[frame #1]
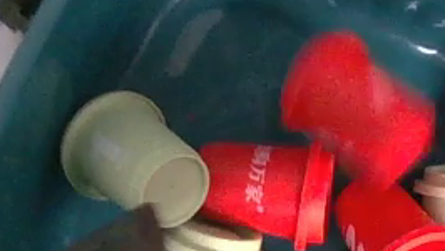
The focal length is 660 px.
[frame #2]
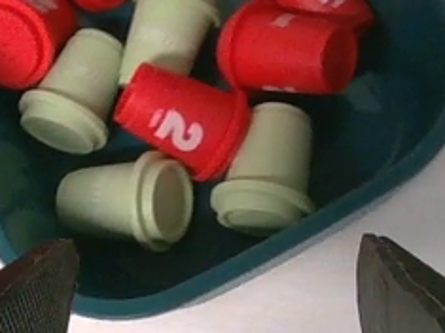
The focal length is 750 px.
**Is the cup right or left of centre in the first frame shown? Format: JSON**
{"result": "left"}

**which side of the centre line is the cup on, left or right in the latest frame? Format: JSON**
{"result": "left"}

